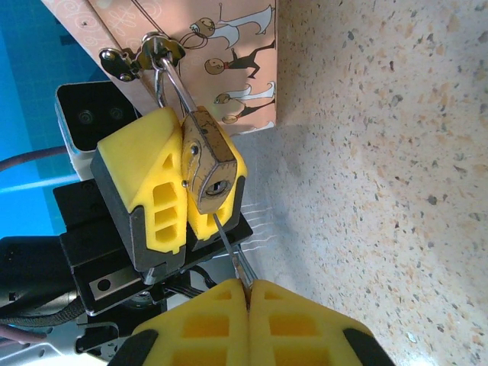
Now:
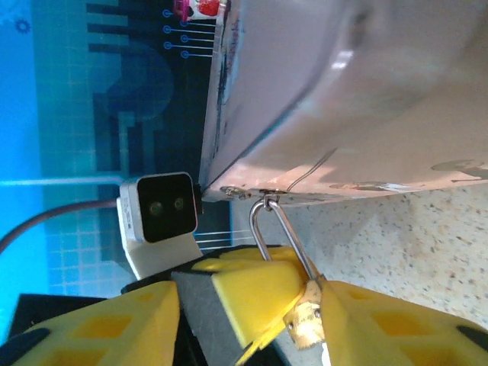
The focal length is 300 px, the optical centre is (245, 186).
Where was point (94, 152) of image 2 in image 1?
hidden
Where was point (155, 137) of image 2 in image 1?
hidden
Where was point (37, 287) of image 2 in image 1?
hidden
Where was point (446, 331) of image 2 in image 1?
on the gripper
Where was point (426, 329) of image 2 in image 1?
on the gripper
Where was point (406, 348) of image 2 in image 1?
on the gripper
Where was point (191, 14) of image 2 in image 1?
out of view
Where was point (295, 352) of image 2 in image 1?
hidden
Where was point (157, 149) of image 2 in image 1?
hidden
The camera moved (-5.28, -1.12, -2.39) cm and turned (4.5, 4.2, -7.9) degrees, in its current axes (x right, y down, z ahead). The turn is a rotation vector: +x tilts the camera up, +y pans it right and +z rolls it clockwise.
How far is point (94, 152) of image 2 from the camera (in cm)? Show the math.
In image 1: hidden, so can't triangulate
Estimated depth ≈ 66.5 cm
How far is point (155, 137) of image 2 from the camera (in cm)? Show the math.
In image 1: hidden, so can't triangulate
Estimated depth ≈ 69.7 cm
